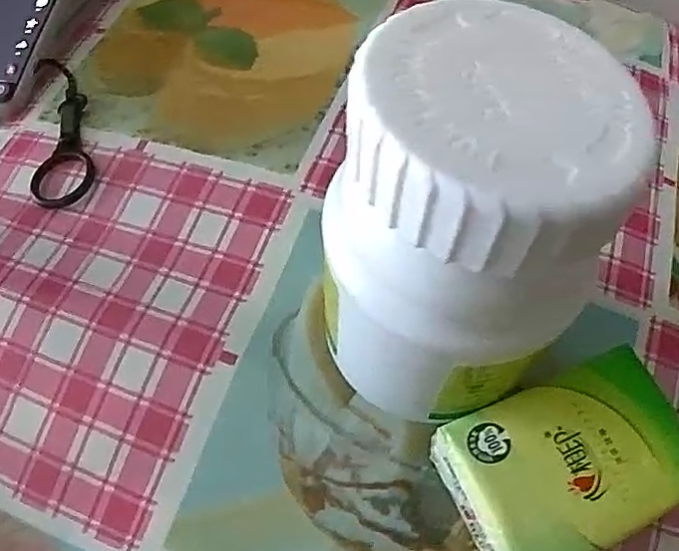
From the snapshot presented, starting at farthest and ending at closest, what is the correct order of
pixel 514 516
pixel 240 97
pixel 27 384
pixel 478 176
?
pixel 240 97 → pixel 27 384 → pixel 514 516 → pixel 478 176

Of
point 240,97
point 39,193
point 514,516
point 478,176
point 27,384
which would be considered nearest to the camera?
point 478,176

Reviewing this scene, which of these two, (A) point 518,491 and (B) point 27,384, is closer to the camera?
(A) point 518,491

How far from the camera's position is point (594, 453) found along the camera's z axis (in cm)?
13.8

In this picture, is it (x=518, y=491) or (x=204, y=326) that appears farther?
(x=204, y=326)

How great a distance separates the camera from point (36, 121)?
0.22 meters

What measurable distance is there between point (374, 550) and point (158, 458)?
6.4cm

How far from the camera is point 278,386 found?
17.0 centimetres

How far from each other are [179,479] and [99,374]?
0.04 metres

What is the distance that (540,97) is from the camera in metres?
0.09

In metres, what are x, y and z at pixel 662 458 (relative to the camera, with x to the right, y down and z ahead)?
(0.084, 0.044, 0.137)

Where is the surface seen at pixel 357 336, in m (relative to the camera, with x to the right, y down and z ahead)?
(0.004, 0.013, 0.131)

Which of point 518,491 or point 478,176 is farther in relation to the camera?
point 518,491

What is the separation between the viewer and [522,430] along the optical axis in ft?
0.47

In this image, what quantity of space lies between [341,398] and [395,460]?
0.02 meters

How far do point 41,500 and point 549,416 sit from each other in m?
0.14

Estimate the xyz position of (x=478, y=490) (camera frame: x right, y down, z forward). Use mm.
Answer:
(33, 50, 135)

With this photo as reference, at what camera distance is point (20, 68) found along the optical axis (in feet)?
0.73

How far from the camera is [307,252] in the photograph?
19.2cm

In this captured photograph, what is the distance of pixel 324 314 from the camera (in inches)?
7.15

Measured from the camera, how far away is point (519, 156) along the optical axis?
0.273ft

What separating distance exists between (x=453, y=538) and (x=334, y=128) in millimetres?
143

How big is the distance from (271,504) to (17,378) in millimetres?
88
